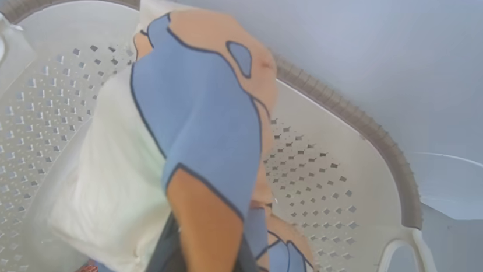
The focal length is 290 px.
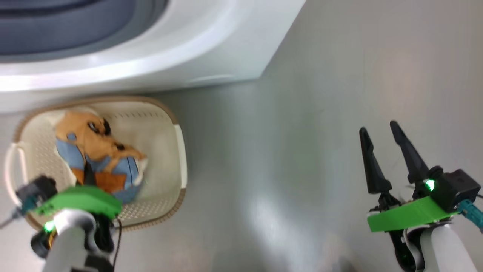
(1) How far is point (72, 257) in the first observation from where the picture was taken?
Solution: Looking through the camera, point (72, 257) in the first observation is about 21.3 cm away.
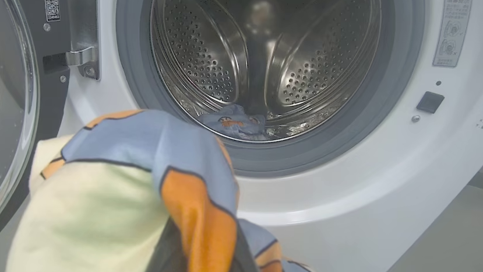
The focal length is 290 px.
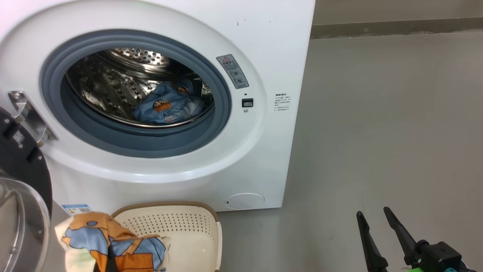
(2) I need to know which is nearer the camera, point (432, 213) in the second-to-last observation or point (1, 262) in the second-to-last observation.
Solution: Measured from the camera, the closer of point (432, 213) in the second-to-last observation and point (1, 262) in the second-to-last observation is point (432, 213) in the second-to-last observation.
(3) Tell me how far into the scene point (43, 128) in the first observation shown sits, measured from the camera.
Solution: The range from the camera to point (43, 128) in the first observation shown is 20.0 cm.
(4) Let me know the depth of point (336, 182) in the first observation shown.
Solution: Point (336, 182) in the first observation shown lies at roughly 22.4 cm from the camera.
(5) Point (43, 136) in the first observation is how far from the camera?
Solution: The camera's distance to point (43, 136) in the first observation comes out to 20.2 cm.
